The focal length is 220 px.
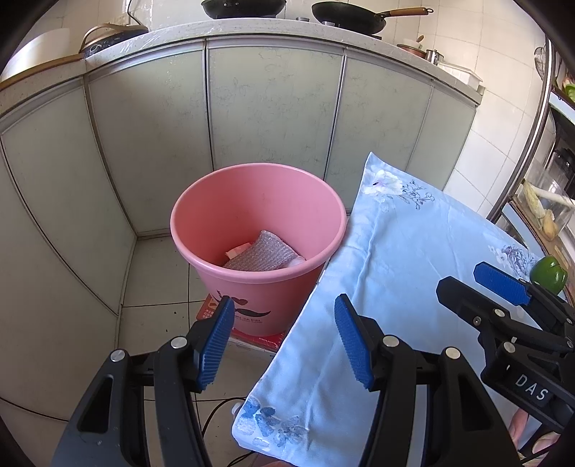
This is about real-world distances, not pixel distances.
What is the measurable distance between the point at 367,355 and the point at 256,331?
1.043 feet

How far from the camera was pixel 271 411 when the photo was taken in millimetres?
124

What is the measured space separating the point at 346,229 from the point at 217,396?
564mm

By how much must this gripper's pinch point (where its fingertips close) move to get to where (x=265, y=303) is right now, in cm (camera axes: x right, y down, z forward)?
(-2.4, 3.7, 12.4)

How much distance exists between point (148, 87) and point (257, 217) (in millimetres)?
497

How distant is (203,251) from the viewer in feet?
1.102

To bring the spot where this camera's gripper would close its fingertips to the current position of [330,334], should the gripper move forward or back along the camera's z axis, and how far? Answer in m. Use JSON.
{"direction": "forward", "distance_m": 0.042}

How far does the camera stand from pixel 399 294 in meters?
0.210

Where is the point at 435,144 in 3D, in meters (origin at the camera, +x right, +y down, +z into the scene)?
(0.672, -0.444, 0.751)

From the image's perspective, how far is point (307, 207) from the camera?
34.9 cm

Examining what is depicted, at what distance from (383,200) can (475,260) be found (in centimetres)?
18.4

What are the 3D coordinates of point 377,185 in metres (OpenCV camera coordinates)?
(0.152, -0.095, 0.336)

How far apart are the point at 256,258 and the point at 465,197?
44.05 inches

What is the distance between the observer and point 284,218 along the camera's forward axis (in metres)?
0.399

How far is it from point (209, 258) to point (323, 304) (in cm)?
23.5

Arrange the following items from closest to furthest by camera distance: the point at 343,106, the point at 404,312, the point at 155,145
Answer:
the point at 404,312
the point at 155,145
the point at 343,106

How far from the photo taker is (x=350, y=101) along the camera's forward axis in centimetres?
57.8

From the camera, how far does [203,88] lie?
1.519 feet

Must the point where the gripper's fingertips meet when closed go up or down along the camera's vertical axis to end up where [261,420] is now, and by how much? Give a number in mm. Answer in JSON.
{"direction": "down", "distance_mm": 87}

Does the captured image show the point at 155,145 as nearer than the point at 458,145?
Yes

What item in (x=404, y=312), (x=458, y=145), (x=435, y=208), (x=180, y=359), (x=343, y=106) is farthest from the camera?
(x=458, y=145)

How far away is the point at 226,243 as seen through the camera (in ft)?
1.303

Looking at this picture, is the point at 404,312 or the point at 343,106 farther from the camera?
the point at 343,106

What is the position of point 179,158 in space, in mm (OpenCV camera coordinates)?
(-333, -267, 600)

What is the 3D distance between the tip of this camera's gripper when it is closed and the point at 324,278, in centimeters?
9.3

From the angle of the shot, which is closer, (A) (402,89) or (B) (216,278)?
(B) (216,278)

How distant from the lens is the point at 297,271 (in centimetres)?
20.5
